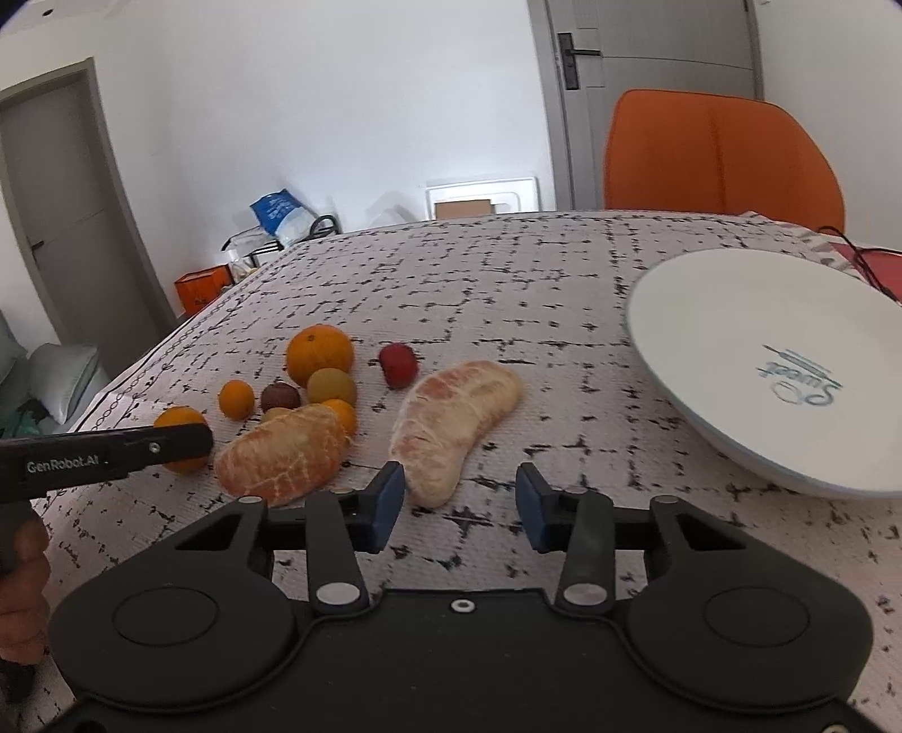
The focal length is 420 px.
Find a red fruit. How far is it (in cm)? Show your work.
Location: (396, 360)
Edges: (383, 371), (416, 360)
Size in the image = √((416 − 383)² + (371 − 360)²) = 35 px
Actual size ≈ 2.0 cm
Distance from the camera = focal length × actual size / size in the image = 420 × 2.0 / 35 = 24.0 cm
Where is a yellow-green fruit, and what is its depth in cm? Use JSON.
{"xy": [330, 383], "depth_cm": 22.1}
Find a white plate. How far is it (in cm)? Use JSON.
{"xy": [778, 354], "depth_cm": 19.5}
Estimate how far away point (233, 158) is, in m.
1.733
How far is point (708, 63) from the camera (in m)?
1.040
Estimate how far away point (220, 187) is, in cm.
184.7
